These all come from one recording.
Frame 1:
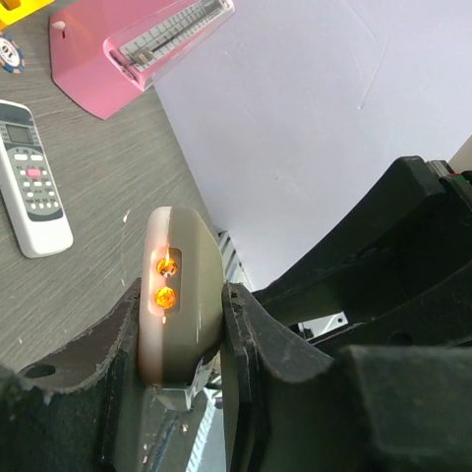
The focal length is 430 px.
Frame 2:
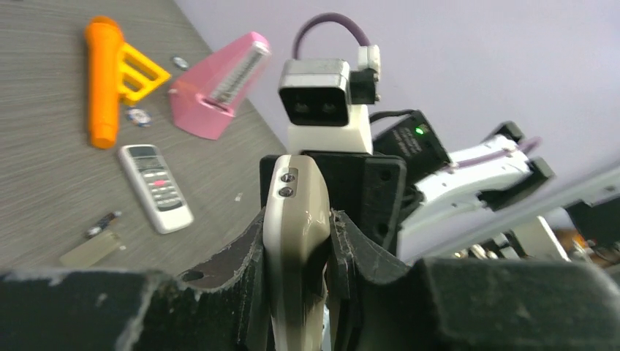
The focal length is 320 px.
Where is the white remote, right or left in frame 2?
left
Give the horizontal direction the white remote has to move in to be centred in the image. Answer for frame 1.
right
